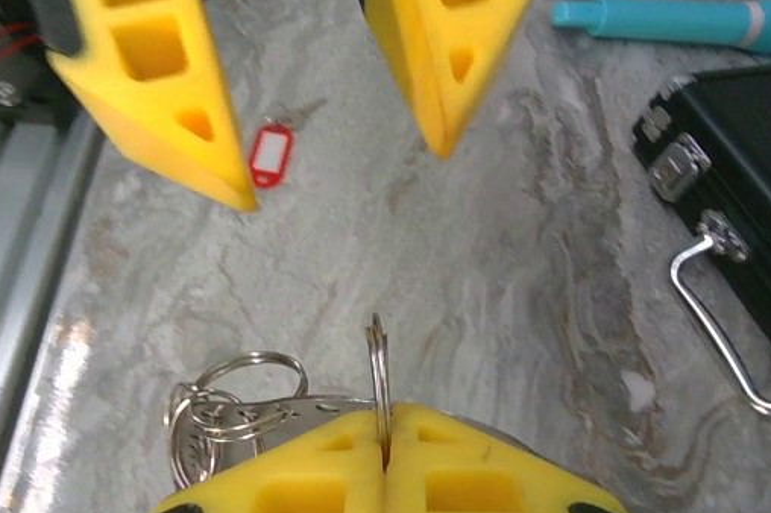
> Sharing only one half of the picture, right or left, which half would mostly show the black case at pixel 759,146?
right
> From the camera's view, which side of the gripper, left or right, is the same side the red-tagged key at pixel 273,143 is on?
left
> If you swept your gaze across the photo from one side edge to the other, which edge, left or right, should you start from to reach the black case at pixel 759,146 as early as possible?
right
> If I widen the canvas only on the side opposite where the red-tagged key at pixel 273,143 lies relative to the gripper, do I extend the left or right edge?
right
